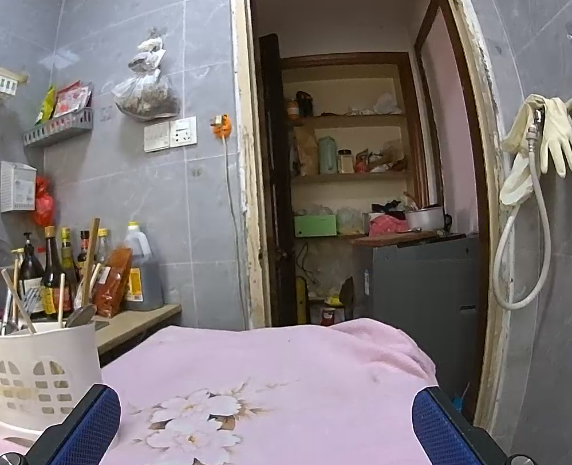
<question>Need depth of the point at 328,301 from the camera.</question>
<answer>212.6 centimetres or so.</answer>
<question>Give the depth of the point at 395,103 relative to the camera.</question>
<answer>Maybe 215.4 centimetres.</answer>
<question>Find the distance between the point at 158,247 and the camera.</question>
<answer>99.7 centimetres.</answer>
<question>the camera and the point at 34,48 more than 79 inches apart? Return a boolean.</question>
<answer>False</answer>
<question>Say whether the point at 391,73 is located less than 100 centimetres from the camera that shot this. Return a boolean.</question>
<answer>False</answer>
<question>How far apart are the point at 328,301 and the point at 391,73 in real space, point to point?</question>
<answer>approx 159.9 centimetres</answer>
